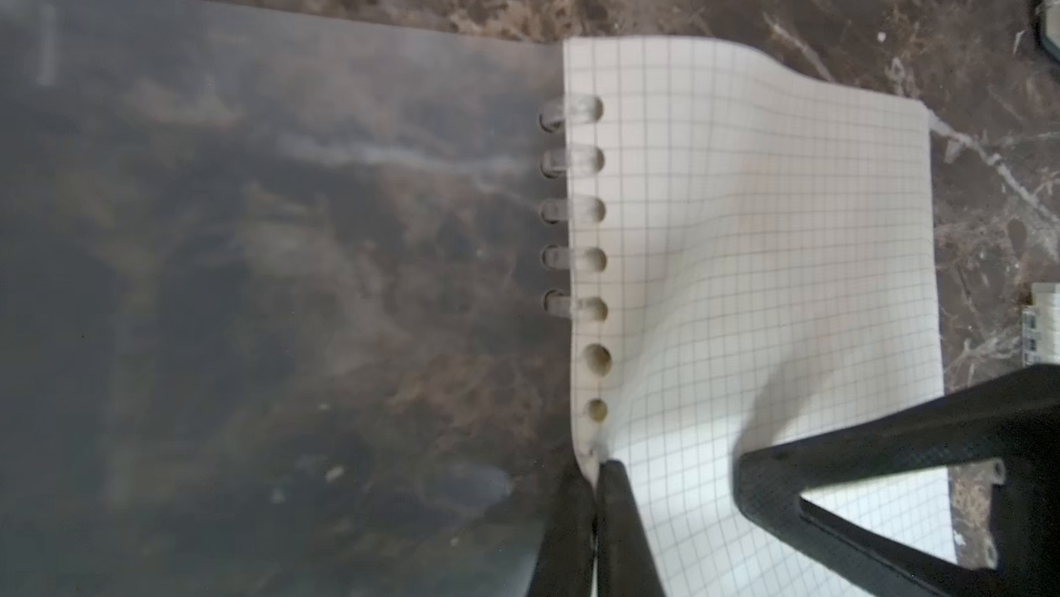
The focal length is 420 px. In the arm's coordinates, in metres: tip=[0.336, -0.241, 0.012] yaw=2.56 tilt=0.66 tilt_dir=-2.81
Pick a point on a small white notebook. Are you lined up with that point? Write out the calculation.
Small white notebook: at (766, 333)
Where the gripper would land, going straight down: (581, 474)
Offset right in the picture ≈ 0.055 m
Offset up in the picture ≈ 0.028 m
Picture right, in the arm's axes = (cos(yaw), sin(yaw)) = (cos(2.56), sin(2.56)) = (-0.836, 0.549)
Picture up, in the arm's axes = (-sin(yaw), cos(yaw)) = (-0.549, -0.836)
Move = offset right × picture right + offset up × picture up = 0.055 × (-0.836, 0.549) + 0.028 × (-0.549, -0.836) = (-0.061, 0.007) m
New position = tip + move = (0.336, -0.241) + (-0.061, 0.007) = (0.275, -0.234) m
Distance to move = √((-0.061)² + 0.007²) = 0.061 m
Lined up (within 0.02 m)? 0.061 ≥ 0.02, so no
